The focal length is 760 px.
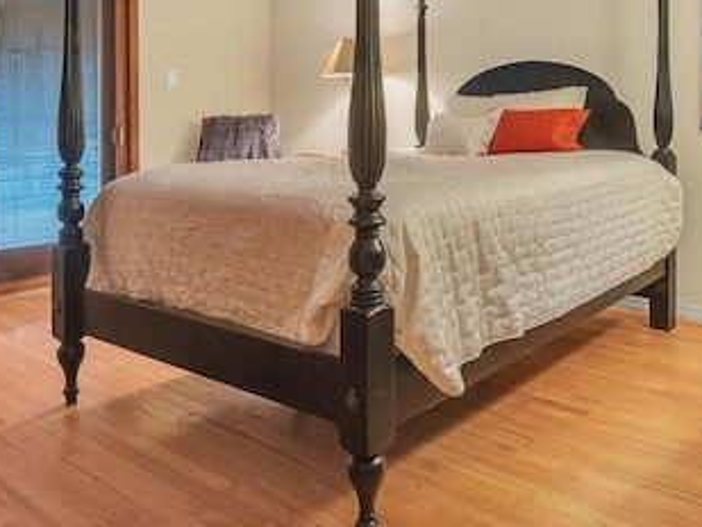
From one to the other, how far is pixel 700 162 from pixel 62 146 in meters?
2.86

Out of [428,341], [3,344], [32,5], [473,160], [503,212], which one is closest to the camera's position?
[428,341]

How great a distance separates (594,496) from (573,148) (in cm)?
204

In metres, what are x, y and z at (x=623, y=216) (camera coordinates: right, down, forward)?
(1.12, -0.19, 2.98)

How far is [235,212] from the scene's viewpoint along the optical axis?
2.21m

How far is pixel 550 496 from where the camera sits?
6.62 ft

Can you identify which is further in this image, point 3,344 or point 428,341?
point 3,344

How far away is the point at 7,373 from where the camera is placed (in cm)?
325

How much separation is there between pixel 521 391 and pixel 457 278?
0.94 m

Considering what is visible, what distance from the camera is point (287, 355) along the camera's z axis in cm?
203

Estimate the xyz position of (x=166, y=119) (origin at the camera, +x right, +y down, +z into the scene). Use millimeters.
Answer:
(-1207, -970, 5246)

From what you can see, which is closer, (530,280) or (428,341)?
(428,341)

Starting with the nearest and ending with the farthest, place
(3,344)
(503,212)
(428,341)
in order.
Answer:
(428,341), (503,212), (3,344)

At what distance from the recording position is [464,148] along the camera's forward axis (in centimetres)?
379

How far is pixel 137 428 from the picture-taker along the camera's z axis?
2.61 m

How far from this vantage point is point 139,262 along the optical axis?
8.26ft

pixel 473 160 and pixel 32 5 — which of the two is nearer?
pixel 473 160

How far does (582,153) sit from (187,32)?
306cm

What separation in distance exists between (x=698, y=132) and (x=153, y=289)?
2.69m

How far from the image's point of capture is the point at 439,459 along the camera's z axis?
2285mm

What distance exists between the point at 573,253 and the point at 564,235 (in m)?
0.09

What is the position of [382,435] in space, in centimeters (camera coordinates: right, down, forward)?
(8, 41, 184)

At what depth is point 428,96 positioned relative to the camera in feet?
15.4
